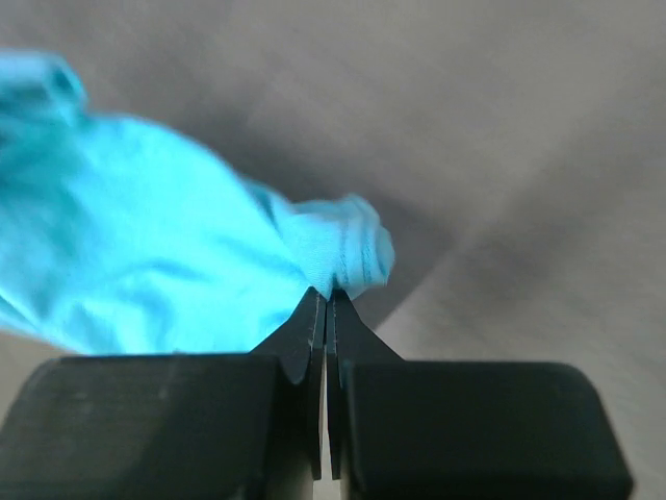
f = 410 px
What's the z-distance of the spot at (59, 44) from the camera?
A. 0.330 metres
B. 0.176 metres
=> A
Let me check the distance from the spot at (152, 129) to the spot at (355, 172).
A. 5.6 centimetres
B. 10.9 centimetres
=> B
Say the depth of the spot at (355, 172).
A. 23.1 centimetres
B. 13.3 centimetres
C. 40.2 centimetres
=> A
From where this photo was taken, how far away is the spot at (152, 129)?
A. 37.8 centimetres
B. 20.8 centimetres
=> B
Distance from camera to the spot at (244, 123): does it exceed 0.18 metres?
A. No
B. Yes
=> B
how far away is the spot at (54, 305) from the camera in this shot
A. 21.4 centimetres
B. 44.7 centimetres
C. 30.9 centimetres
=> A
